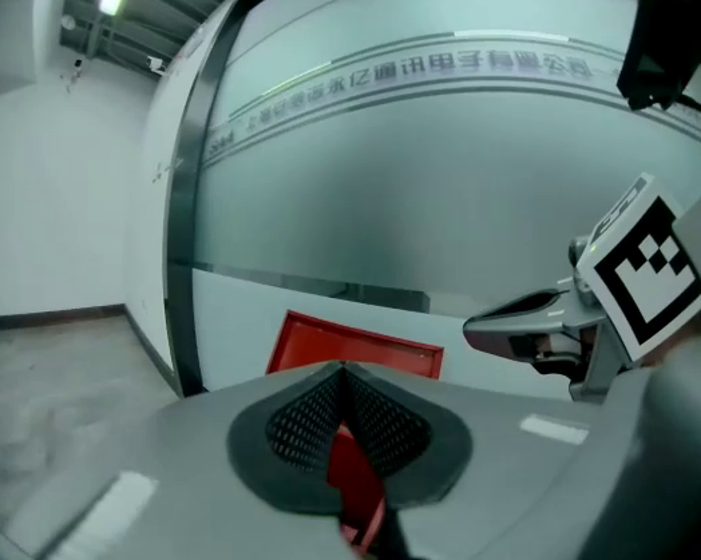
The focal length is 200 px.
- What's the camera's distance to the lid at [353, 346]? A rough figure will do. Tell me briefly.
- Estimated at 42 centimetres.
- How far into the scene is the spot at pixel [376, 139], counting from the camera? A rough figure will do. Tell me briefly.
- About 36 centimetres.
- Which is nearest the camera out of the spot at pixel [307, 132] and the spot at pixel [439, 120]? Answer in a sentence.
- It's the spot at pixel [439, 120].
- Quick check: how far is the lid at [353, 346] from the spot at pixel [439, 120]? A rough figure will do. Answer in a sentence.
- That's roughly 49 centimetres.
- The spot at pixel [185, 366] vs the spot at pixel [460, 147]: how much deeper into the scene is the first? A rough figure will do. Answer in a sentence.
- The gap is 44 centimetres.
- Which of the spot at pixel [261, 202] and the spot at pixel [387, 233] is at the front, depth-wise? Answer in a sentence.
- Pretty sure it's the spot at pixel [387, 233].
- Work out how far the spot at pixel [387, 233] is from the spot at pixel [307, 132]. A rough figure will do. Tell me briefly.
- 34 centimetres
